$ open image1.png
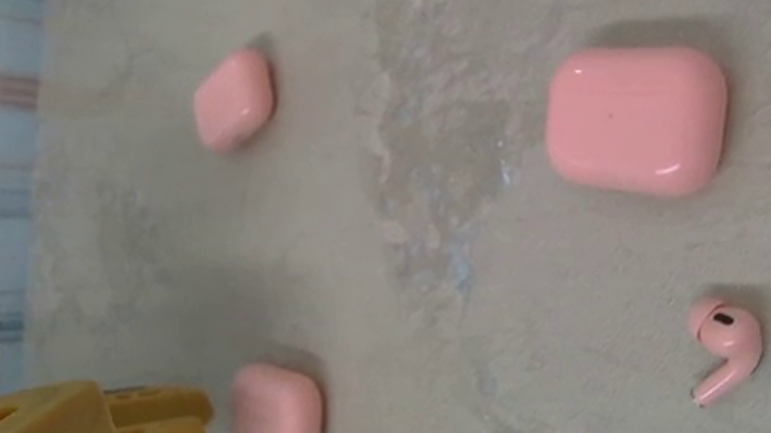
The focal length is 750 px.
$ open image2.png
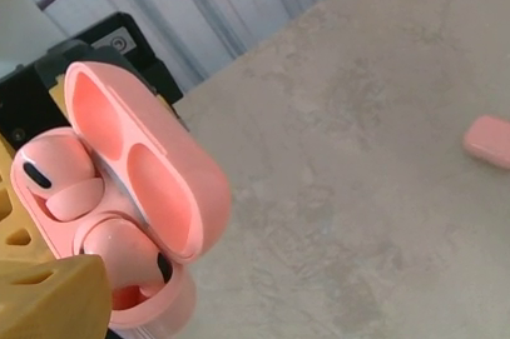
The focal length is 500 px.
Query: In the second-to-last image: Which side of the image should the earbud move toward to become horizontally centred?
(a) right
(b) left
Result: b
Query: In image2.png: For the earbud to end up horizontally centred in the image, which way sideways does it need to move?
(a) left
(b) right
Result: b
